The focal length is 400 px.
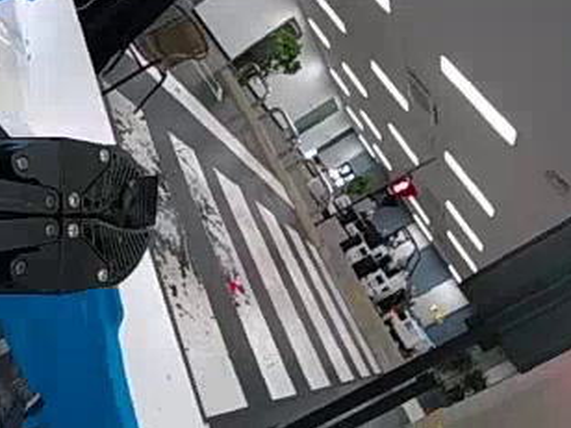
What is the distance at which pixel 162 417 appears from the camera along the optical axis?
1.266ft

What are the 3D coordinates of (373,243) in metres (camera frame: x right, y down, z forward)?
(1.876, 0.635, 8.656)

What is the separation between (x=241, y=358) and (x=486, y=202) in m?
5.097

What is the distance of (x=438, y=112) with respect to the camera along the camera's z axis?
19.191 feet

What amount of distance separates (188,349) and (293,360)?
1.342 m

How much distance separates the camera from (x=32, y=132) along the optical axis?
455 millimetres

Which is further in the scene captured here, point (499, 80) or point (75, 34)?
point (499, 80)

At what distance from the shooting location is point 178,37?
2.512 m

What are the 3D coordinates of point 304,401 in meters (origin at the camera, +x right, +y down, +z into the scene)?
(0.133, 1.301, 2.789)

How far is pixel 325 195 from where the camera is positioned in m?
7.879

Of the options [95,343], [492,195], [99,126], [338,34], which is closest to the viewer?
[95,343]

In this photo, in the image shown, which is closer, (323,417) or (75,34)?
(75,34)

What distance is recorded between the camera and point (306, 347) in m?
3.477

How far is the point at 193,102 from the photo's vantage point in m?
4.903

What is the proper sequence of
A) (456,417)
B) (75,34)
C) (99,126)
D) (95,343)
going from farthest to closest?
(456,417) → (75,34) → (99,126) → (95,343)

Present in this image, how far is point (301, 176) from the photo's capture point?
7.811 meters

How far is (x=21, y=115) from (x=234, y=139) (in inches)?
222.81

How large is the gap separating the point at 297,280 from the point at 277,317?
4.380 ft

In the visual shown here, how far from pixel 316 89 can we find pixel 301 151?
115.3 cm

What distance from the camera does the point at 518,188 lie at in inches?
187.05

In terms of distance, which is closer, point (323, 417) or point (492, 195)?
point (323, 417)

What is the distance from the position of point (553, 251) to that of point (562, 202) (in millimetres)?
3167

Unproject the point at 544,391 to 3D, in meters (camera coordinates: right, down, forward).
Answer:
(1.138, 0.785, 1.780)
